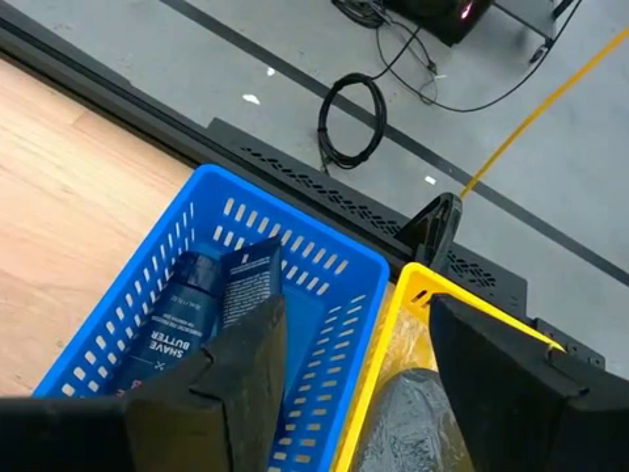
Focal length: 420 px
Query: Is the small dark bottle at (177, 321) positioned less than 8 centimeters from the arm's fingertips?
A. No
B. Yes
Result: A
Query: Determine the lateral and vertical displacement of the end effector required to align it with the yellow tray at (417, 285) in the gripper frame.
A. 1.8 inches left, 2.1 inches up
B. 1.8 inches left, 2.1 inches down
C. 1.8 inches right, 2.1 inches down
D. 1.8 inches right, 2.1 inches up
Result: C
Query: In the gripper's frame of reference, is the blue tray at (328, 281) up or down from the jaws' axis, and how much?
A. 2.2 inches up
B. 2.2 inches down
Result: B
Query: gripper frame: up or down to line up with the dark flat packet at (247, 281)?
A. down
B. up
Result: A
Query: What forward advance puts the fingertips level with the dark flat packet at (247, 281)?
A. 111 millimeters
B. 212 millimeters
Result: A
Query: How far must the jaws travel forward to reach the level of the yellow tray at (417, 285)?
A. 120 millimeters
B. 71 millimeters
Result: A
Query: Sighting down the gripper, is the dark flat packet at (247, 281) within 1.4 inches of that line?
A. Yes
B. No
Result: B
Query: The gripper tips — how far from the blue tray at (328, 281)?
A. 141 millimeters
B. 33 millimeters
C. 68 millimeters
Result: A
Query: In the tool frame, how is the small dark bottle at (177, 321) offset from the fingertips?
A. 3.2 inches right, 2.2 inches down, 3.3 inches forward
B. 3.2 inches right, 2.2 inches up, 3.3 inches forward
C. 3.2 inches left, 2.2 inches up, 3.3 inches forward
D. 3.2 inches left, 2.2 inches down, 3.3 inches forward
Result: D
